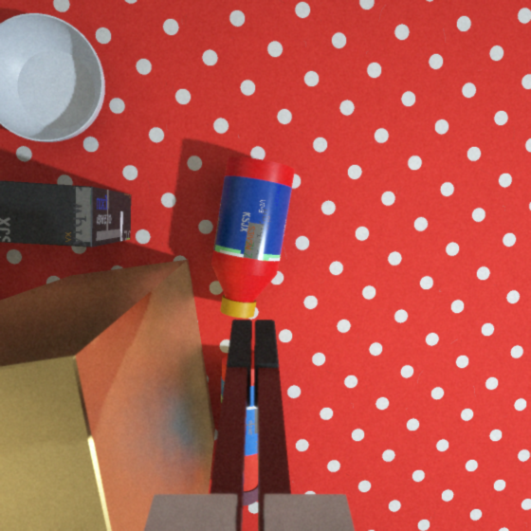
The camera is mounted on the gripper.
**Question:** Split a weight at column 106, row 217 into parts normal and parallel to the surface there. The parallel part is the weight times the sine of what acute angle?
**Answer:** 90°

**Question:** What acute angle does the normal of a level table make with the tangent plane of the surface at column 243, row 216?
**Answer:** 73°

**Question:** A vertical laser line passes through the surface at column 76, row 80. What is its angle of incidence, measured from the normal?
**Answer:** 0°

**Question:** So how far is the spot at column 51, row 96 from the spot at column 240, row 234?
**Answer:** 7.9 inches

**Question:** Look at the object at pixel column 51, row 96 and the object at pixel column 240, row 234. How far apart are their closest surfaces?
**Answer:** 4.2 inches

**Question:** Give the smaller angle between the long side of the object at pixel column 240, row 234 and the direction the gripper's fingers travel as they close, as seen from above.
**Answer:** 82°

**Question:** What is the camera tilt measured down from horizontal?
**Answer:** 82°

